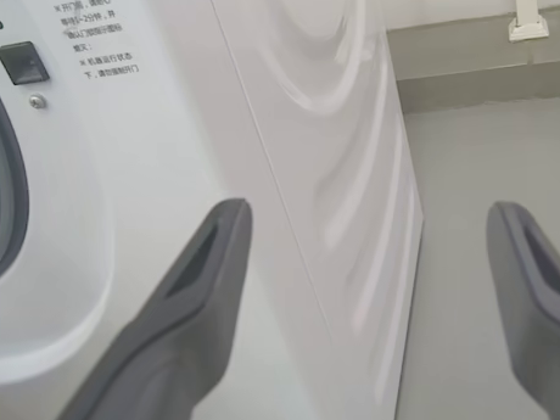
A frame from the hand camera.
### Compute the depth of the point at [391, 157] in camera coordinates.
26.8 in.

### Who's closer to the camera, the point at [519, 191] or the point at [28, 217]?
The point at [28, 217].

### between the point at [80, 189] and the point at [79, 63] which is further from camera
The point at [80, 189].

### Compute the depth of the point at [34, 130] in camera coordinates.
14.0 in.

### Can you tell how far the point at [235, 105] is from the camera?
12.9 in.

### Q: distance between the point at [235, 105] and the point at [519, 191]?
25.1 in.

